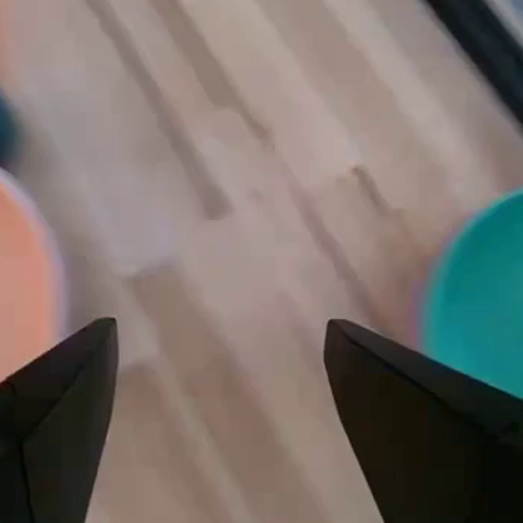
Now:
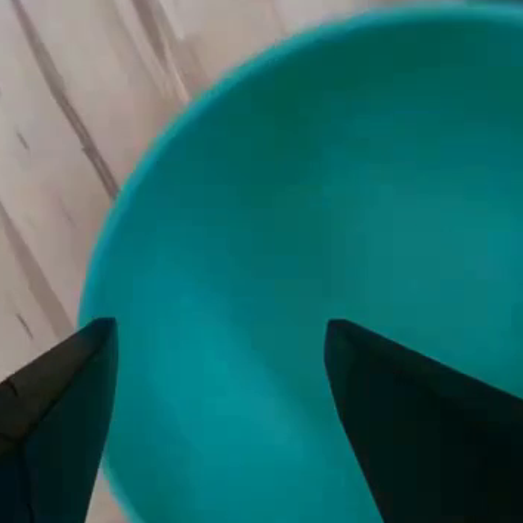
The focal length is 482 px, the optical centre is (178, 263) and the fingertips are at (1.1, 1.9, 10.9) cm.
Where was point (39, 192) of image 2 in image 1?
[319, 303]
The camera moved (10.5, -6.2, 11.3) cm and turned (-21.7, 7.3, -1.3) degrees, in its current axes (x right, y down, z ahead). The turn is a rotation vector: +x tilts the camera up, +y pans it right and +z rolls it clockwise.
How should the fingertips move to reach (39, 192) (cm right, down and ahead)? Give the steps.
In image 1: (319, 303)
Lens distortion: small
Without the rotation = (319, 303) rotated by (21.7, -7.3, 1.3) degrees = (259, 120)
Parallax in x = 259 − 39 = 220 px
Pixels from centre = 259 − 178 = 81 px
Depth = (focal length × move right − pixels from centre × move ahead) ÷ parallax = (482 × 10.5 − 81 × 11.3) ÷ 220 = (5061 − 915.3) ÷ 220 = 4145.7 ÷ 220 = 18.8 cm
Right of the camera = (x − centre x) × depth ÷ focal length = (39 − 178) × 18.8 ÷ 482 = -5.4 cm
Down from the camera = (y − centre y) × depth ÷ focal length = (192 − 263) × 18.8 ÷ 482 = -2.8 cm
Offset = (right, down, depth) − fingertips = (-5.4, -2.8, 18.8) − (1.1, 1.9, 10.9) = (-6.5, -4.7, 7.9) cm
Between the fingers? no
